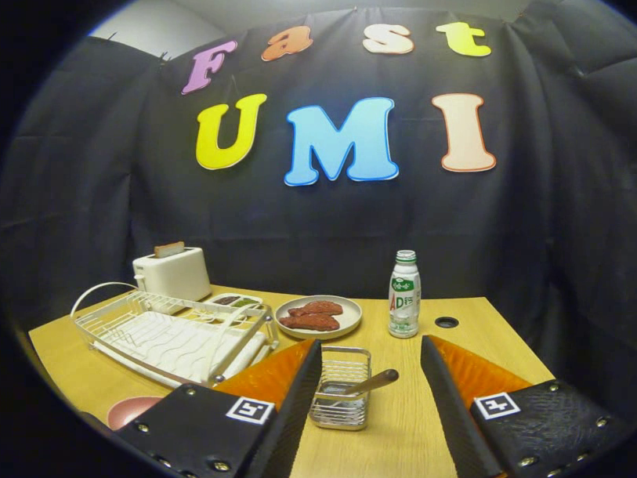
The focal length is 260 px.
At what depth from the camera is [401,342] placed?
0.420 metres

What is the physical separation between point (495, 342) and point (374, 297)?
382 millimetres

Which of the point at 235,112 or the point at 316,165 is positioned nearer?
the point at 316,165

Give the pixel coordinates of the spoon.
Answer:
[372,382]

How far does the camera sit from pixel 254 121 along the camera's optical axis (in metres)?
0.749

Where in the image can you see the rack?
(176, 332)

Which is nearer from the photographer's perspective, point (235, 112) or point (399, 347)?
point (399, 347)

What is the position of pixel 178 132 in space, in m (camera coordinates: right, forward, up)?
(-0.594, 0.840, 0.476)

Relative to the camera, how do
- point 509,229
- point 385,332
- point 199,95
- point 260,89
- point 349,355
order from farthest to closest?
point 199,95 > point 260,89 > point 509,229 > point 385,332 > point 349,355

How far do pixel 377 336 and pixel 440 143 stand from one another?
1.911ft

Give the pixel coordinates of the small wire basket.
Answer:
[341, 399]

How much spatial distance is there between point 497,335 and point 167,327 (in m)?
0.693

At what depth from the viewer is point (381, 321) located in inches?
20.45

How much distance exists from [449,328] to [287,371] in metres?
0.453

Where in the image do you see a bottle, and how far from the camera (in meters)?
[404, 295], 0.420 meters

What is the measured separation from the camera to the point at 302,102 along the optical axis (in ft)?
2.293

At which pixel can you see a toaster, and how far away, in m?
[171, 272], 0.577 m

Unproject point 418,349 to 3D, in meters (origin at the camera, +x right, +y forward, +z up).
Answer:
(0.165, 0.388, -0.226)

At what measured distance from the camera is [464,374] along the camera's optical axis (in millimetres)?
82

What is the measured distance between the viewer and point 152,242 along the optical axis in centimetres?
90.9

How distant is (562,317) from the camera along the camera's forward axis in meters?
0.429

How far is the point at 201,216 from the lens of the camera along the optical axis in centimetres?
83.1
